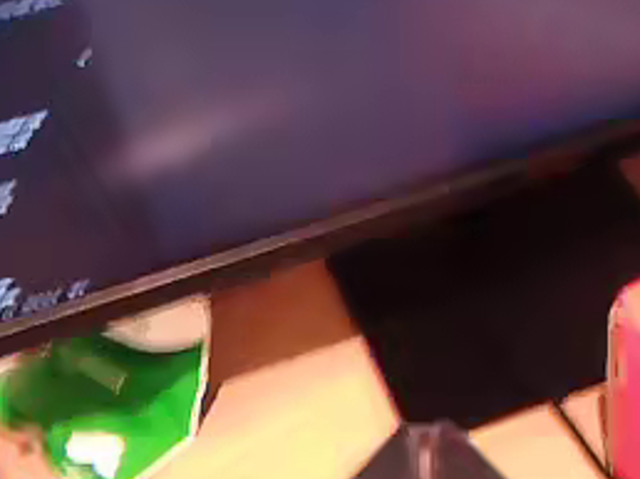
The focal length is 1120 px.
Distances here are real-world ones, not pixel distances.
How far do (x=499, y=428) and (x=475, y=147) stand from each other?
0.146m

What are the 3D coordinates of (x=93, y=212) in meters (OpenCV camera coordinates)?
(-0.090, -0.011, 0.455)

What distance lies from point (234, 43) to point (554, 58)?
0.455 feet

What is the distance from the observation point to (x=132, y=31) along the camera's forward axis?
1.380ft

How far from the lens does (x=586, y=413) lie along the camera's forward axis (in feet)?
1.778

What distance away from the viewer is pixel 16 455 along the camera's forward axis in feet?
1.916

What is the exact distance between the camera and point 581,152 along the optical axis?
1.652 ft

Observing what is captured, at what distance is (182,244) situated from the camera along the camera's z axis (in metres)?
0.473

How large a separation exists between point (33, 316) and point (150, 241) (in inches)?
2.23

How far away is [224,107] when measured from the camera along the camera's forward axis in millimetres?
446

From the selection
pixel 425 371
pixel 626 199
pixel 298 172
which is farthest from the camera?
pixel 626 199

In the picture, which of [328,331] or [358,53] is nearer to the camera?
[358,53]

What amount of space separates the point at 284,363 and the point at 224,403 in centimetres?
3.9

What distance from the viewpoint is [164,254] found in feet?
1.556

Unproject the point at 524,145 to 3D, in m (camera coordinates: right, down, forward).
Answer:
(0.091, -0.042, 0.492)

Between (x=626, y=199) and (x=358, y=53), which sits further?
(x=626, y=199)

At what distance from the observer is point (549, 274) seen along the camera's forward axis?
0.610 m

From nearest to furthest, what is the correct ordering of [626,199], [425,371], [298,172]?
[298,172]
[425,371]
[626,199]

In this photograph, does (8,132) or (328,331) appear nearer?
(8,132)

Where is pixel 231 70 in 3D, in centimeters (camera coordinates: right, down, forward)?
(-3.4, -6.6, 43.9)

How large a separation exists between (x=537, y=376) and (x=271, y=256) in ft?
0.525

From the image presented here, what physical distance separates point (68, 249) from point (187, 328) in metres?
0.118

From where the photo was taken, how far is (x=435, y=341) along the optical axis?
0.588m
